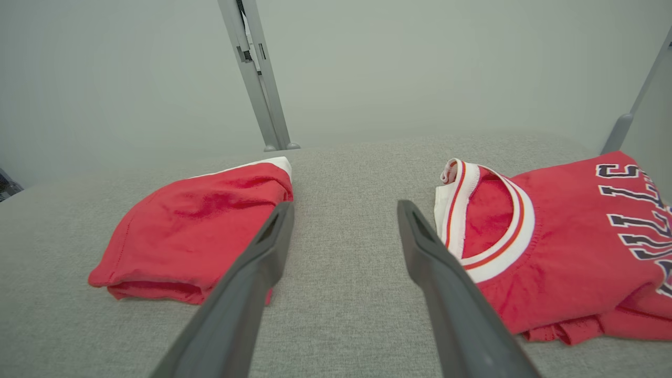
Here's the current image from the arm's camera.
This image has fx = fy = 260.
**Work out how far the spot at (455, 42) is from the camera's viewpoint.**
59.4 cm

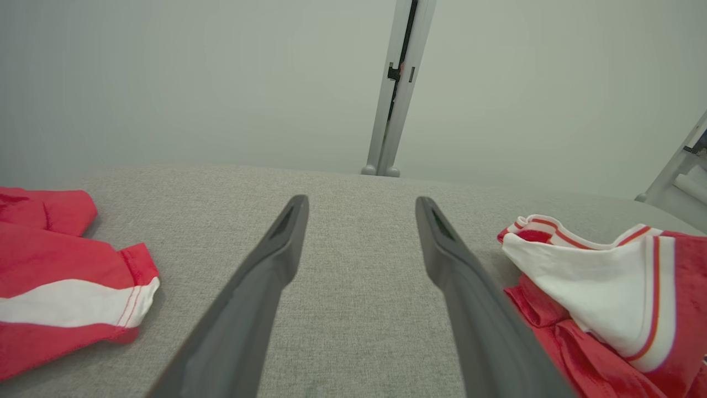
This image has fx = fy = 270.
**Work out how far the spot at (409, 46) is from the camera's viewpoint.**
59.7 cm

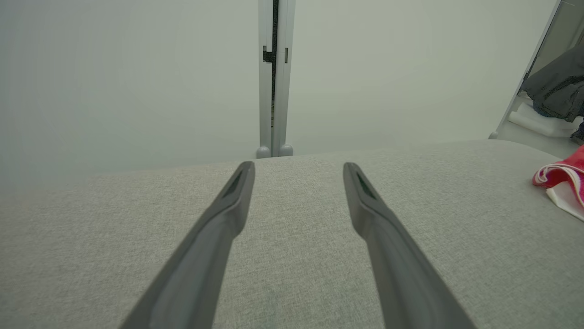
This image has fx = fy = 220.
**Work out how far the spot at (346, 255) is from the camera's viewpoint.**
18.2 cm

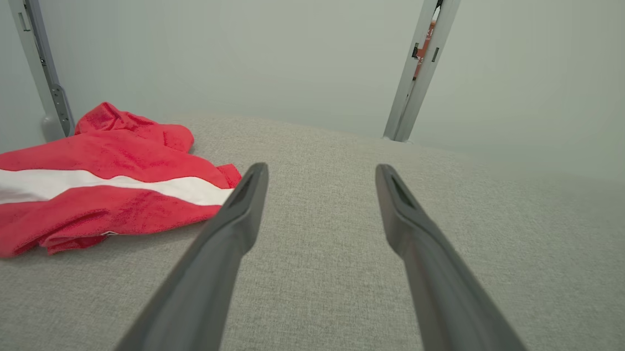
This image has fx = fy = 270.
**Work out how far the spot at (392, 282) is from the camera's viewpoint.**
22.8 cm

